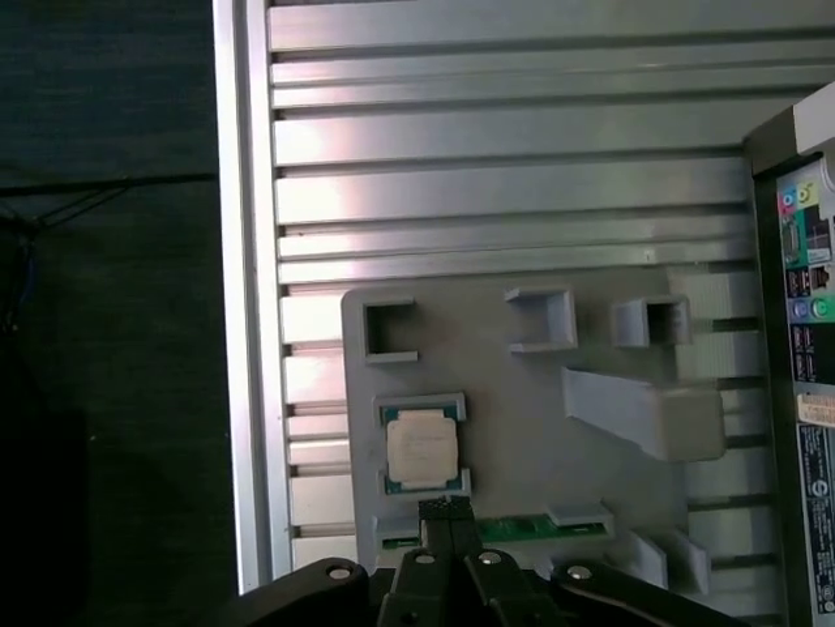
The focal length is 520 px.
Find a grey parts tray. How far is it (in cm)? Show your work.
Position in the image: (497, 345)
Opposite edges: (527, 276), (542, 556)
Apparent size = √((542 − 527)² + (556 − 276)²) = 280 px
Actual size ≈ 18.3 cm
Distance from the camera = focal length × actual size ÷ apparent size = 520 × 18.3 ÷ 280 = 34.0 cm
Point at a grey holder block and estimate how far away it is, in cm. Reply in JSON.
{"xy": [673, 421], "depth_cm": 20.0}
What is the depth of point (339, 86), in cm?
35.1
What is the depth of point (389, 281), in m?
0.348
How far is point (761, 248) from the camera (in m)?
0.333
